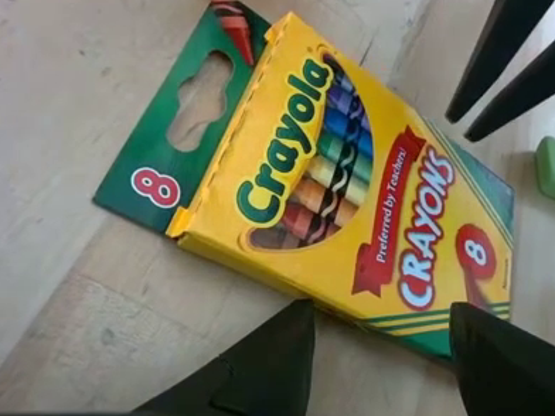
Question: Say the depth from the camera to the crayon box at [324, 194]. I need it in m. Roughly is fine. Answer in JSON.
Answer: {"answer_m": 0.11}

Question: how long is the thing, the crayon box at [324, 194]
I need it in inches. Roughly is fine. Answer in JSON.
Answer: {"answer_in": 4}

